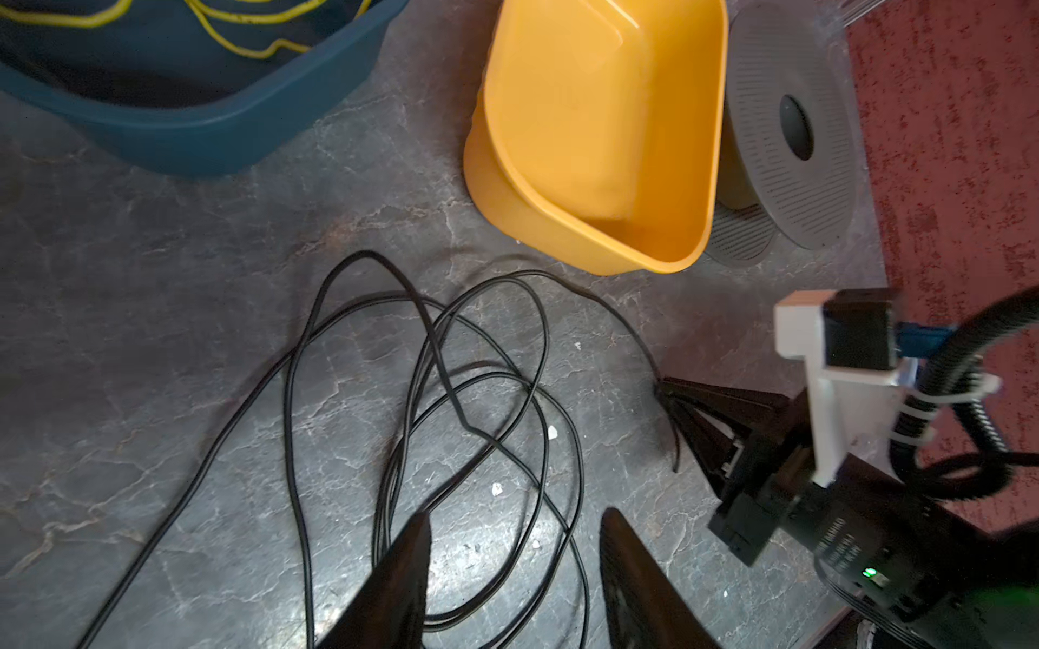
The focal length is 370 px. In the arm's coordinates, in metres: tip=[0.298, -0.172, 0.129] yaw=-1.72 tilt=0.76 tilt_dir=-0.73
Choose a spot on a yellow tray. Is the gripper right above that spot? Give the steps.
Yellow tray: at (561, 236)
Where the gripper would land: (410, 455)
Offset right in the image ≈ 0.066 m
Offset up in the image ≈ 0.110 m
Image right, in the arm's axes = (cos(yaw), sin(yaw)) = (cos(-1.72), sin(-1.72)) = (-0.149, -0.989)
Image up, in the arm's axes = (-sin(yaw), cos(yaw)) = (0.989, -0.149)
Move = offset right * image right + offset up * image up = 0.066 * (-0.149, -0.989) + 0.110 * (0.989, -0.149) = (0.099, -0.082) m
Target = tip + move = (0.298, -0.172) + (0.099, -0.082) = (0.397, -0.254) m
Length of the move = sqrt(0.099^2 + (-0.082)^2) = 0.129 m
Lined up (within 0.02 m)? 0.129 >= 0.02, so no
